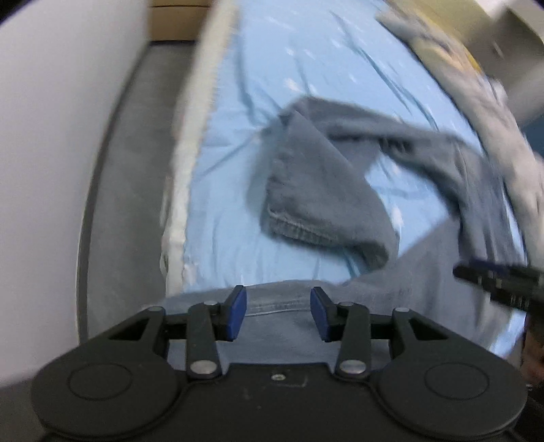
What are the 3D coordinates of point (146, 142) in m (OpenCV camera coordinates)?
(-0.554, -0.379, 0.895)

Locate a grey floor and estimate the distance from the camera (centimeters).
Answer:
(129,169), 84.9 centimeters

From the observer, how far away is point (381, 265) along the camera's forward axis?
13.03 inches

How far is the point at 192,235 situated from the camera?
304 mm

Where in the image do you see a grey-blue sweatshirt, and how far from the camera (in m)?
(306, 190), 0.305 m

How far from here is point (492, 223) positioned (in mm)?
486

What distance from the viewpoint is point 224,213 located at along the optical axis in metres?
0.324

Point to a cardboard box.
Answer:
[177, 20]

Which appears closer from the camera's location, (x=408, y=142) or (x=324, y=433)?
(x=324, y=433)

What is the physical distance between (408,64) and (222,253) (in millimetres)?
915

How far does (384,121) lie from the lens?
40.9 centimetres

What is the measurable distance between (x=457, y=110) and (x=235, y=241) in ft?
3.030

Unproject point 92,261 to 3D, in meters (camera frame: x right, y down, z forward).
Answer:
(-0.673, 0.100, 0.724)

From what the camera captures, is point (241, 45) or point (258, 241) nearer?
point (258, 241)

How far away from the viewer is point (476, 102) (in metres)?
0.603

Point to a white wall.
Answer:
(51, 135)

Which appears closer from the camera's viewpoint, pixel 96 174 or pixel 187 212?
pixel 187 212

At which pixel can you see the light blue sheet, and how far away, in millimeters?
[289,68], 448 millimeters

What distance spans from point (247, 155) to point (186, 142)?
0.318ft

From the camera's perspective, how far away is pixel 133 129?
0.891 m

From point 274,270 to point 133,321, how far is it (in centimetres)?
23.5

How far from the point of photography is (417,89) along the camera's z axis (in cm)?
62.0
